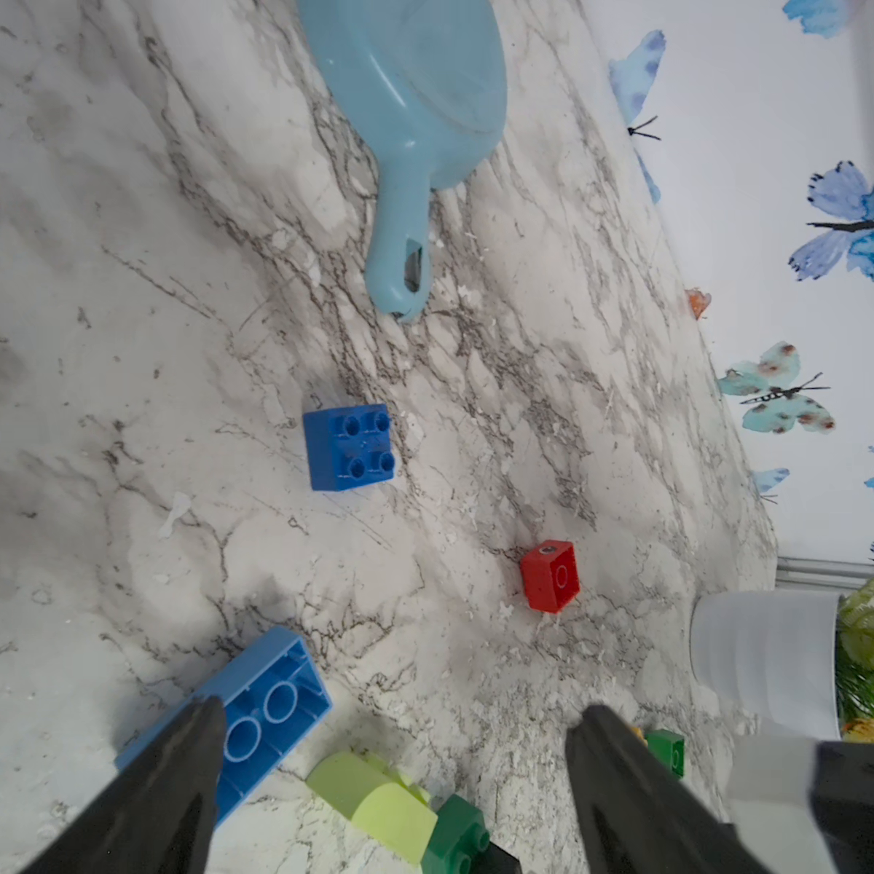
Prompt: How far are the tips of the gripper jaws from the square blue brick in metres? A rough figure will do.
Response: About 0.12 metres.

